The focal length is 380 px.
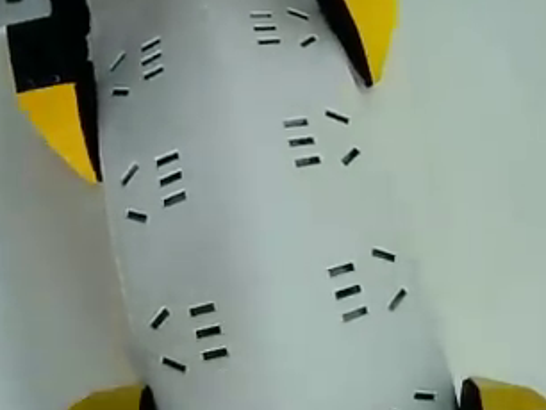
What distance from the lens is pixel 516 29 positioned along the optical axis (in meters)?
0.15

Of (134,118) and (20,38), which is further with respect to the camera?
(134,118)

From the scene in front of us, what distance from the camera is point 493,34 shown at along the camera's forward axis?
151mm

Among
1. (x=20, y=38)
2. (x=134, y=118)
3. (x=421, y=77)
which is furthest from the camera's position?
(x=421, y=77)

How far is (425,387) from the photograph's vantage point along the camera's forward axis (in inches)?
3.62

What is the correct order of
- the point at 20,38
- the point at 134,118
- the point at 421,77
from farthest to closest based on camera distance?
the point at 421,77 > the point at 134,118 > the point at 20,38

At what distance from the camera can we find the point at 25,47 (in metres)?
0.09

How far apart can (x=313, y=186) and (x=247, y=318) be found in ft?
0.13

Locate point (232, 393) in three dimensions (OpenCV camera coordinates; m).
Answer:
(-0.012, 0.049, 0.091)

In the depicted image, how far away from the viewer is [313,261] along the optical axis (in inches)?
3.87

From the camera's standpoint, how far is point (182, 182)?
0.11 metres

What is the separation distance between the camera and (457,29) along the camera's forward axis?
151 millimetres

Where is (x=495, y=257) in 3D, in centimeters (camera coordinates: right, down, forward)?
(8.5, 2.0, 12.7)

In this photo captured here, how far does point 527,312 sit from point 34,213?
0.21 metres

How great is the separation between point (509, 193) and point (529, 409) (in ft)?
0.30

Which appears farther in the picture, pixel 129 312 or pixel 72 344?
pixel 72 344

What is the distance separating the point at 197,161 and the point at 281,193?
2.6 centimetres

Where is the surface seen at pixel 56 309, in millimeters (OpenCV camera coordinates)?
(-87, 39, 128)

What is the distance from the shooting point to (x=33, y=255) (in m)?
0.13

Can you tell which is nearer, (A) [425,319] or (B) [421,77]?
(A) [425,319]

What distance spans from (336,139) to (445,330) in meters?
0.08

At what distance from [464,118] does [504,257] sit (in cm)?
6.0

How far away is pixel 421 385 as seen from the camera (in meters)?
0.09
